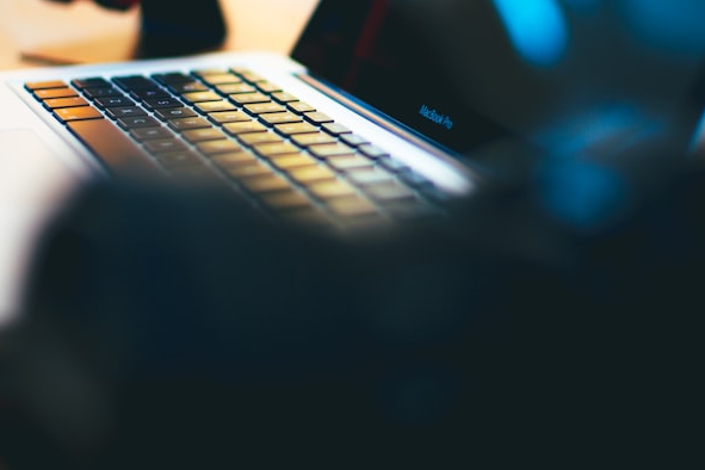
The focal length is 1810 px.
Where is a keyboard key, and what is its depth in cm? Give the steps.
Position in the image: (110, 144)
Endpoints: (69, 122), (149, 168)
Span in pixels = sqrt((149 - 69)**2 + (168 - 122)**2) = 92 px
Real span ~ 3.5 cm
Depth = focal length * real span / span in pixels = 1810 * 3.5 / 92 = 68.9 cm
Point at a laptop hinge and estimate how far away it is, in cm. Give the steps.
Position in the image: (391, 125)
Endpoints: (296, 73), (477, 175)
Span in pixels = sqrt((477 - 296)**2 + (175 - 73)**2) = 208 px
Real span ~ 8.3 cm
Depth = focal length * real span / span in pixels = 1810 * 8.3 / 208 = 72.2 cm
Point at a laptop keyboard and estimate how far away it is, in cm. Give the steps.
Position in the image: (240, 143)
Endpoints: (25, 86), (437, 201)
Span in pixels = sqrt((437 - 25)**2 + (201 - 86)**2) = 428 px
Real span ~ 16.2 cm
Depth = focal length * real span / span in pixels = 1810 * 16.2 / 428 = 68.5 cm
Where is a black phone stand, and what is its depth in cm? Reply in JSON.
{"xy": [183, 4], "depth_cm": 93.4}
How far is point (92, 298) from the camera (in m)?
0.50
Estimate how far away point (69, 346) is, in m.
0.49
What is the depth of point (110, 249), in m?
0.51
